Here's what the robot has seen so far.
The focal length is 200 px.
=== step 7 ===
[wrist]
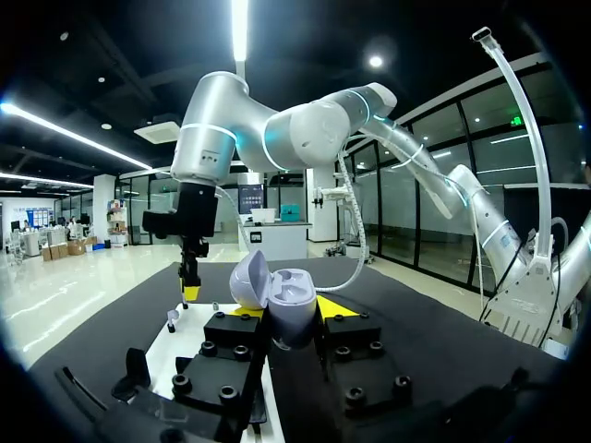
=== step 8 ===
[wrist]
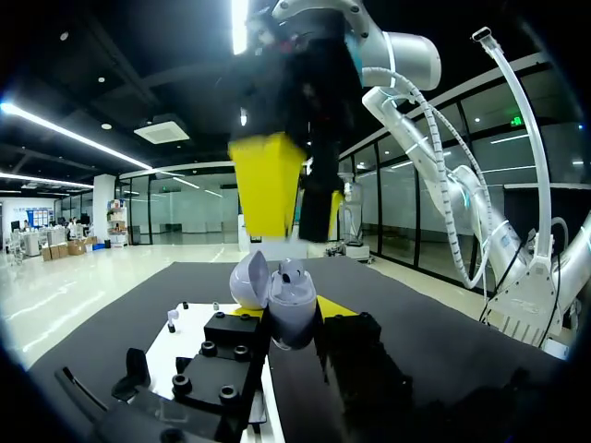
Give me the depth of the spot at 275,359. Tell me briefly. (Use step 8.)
0.19 m, roughly.

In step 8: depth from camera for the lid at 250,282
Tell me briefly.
It's about 0.09 m away.

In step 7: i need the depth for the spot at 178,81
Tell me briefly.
Estimated at 1.86 m.

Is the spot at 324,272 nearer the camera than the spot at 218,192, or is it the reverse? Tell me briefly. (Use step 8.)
The spot at 324,272 sits closer.

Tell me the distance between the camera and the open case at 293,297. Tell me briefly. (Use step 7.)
The camera is 0.10 m from the open case at 293,297.

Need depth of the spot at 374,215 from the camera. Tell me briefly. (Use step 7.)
It's 3.62 m away.

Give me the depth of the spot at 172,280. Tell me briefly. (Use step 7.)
0.44 m from the camera.

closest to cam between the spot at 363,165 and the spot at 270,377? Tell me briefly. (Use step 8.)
Going with the spot at 270,377.

